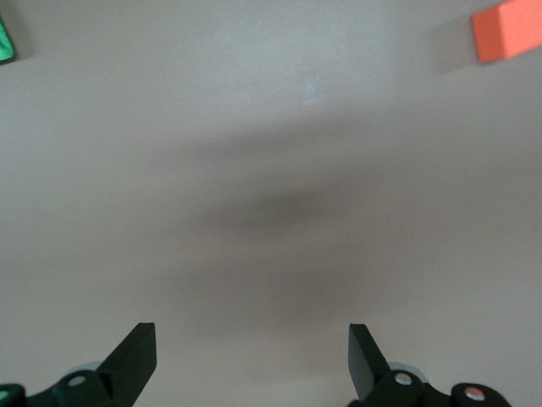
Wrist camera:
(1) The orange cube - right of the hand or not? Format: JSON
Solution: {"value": true}
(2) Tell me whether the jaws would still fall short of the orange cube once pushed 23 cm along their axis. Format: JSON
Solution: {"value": false}
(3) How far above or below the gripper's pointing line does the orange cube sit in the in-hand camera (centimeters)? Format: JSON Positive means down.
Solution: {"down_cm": -21.7}
